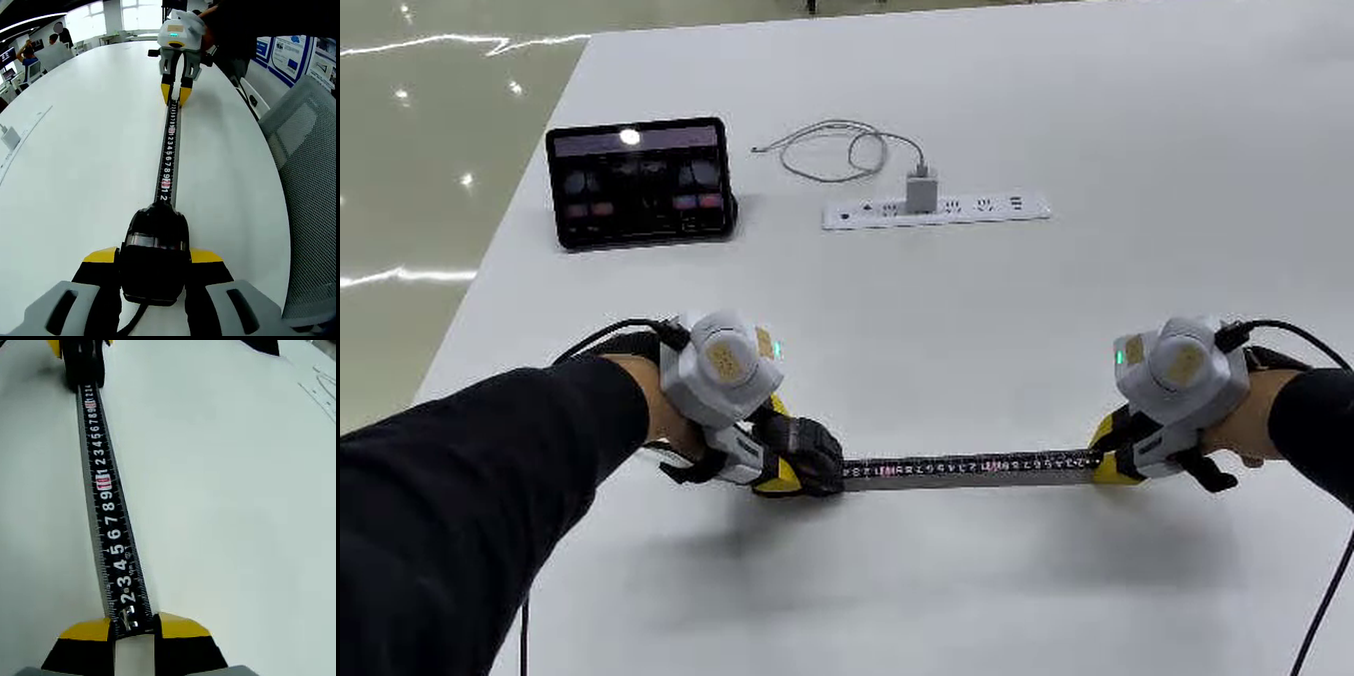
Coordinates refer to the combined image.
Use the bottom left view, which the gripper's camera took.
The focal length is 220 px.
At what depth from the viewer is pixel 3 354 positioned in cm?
30.0

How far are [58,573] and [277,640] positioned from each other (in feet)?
0.53

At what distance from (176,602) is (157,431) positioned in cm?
14.7

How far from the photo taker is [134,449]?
0.606ft

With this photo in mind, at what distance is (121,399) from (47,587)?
198 mm

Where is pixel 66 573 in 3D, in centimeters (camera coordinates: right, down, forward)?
(-6.5, 4.3, 13.0)

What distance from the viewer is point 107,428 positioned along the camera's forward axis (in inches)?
7.11

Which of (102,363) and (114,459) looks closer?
(114,459)

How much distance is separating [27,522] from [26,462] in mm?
62

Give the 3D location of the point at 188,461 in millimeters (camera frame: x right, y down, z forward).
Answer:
(18, -39, 185)

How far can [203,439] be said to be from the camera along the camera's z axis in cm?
20.1

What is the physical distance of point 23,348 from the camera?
0.996 feet

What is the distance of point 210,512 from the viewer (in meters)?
0.17

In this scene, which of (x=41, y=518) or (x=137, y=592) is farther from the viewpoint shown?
(x=41, y=518)

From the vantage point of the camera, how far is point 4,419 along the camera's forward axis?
0.631 ft

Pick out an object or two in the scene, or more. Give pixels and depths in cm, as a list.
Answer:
- blade (111, 518): 14.1 cm

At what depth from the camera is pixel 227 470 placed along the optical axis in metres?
0.19

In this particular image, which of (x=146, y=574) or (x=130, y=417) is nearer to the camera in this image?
(x=146, y=574)
